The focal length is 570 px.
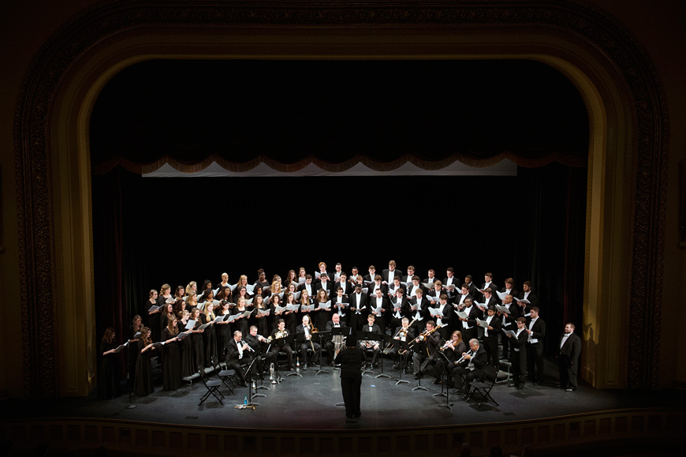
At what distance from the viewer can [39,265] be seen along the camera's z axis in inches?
371

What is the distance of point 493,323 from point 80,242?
7.61 m

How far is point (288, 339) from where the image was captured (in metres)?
10.0

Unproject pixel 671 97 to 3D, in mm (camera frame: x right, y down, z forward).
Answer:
(5578, -2223, 9625)

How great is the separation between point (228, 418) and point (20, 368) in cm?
368

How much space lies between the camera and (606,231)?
989 cm

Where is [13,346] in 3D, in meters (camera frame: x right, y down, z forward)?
(-5.45, 1.96, 9.39)

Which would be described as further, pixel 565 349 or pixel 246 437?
pixel 565 349

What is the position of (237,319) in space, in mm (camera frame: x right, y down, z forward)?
(-2074, 1786, 11164)

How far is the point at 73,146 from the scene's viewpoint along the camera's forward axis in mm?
9633

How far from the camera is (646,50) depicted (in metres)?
9.58

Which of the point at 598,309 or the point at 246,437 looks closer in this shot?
the point at 246,437

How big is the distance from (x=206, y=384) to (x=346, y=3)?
686 centimetres

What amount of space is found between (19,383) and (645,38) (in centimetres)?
1197

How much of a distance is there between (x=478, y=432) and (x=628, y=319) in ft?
12.1

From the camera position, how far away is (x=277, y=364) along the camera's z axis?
10.9m

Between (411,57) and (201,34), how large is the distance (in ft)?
11.7

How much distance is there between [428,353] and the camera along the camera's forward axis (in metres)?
9.46

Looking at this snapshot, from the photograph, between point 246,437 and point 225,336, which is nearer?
point 246,437

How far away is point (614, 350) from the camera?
9.92 meters

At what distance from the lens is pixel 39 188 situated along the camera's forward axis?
9.38m
